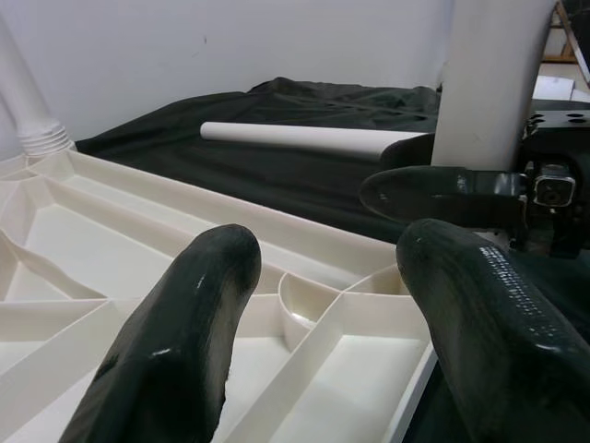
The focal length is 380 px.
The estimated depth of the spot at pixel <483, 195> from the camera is 16.7 cm.
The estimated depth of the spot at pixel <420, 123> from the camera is 50.3 cm.
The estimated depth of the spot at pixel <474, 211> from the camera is 17.2 cm.
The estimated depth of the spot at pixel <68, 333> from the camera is 19.8 cm.
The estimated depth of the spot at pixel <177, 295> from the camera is 6.5 cm.
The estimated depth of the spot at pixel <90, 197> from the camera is 33.9 cm.
